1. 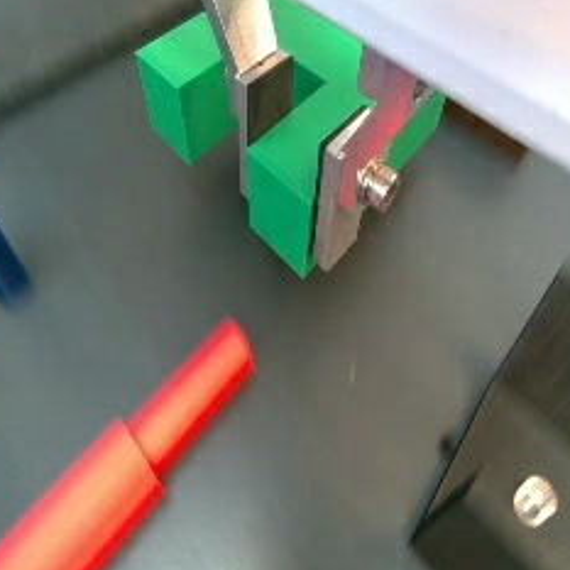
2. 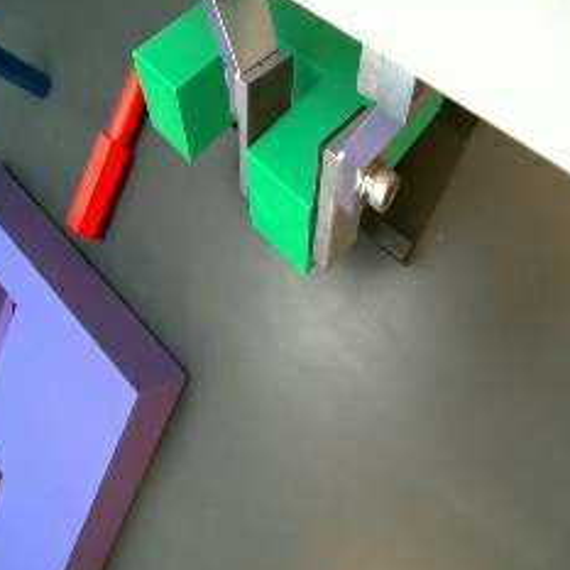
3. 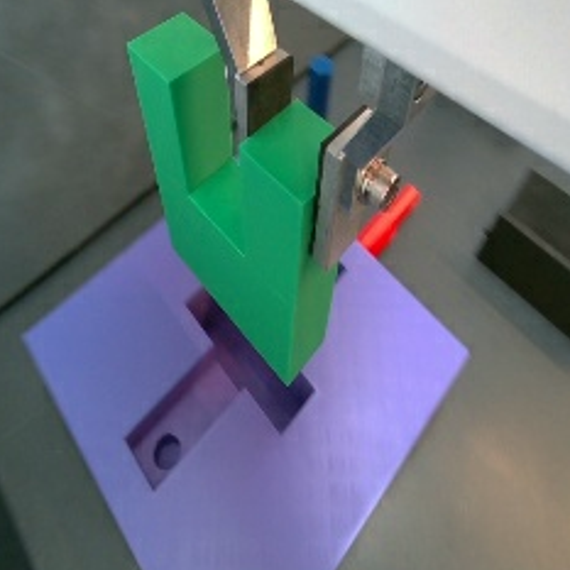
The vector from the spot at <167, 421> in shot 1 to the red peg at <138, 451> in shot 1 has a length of 1.2 cm.
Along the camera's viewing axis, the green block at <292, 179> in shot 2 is 13.6 cm out.
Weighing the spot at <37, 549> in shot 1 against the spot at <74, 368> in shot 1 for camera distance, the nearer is the spot at <37, 549> in shot 1.
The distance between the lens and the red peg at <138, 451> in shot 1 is 11.8 cm.
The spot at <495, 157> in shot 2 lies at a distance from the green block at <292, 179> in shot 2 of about 12.7 cm.
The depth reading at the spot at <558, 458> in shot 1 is 13.6 cm.
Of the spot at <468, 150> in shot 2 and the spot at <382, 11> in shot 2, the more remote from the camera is the spot at <468, 150> in shot 2.
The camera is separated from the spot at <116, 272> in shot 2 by 27.7 cm.
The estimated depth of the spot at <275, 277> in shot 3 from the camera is 15.5 cm.
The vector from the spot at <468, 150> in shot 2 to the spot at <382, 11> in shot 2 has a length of 15.3 cm.
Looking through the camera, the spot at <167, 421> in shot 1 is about 12.6 cm away.
